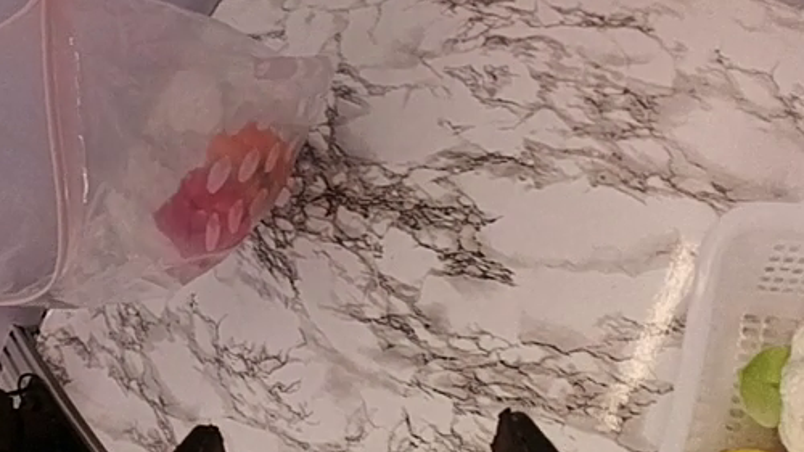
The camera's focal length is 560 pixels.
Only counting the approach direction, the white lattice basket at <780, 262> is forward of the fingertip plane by 152mm.
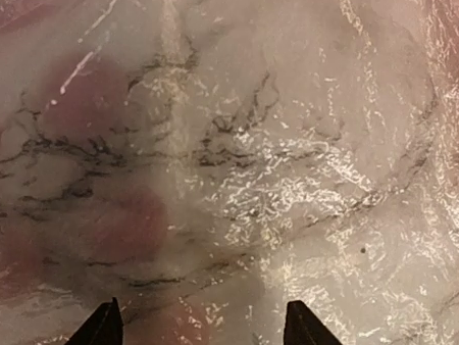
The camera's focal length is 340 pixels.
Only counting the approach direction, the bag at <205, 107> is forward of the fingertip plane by 35mm.
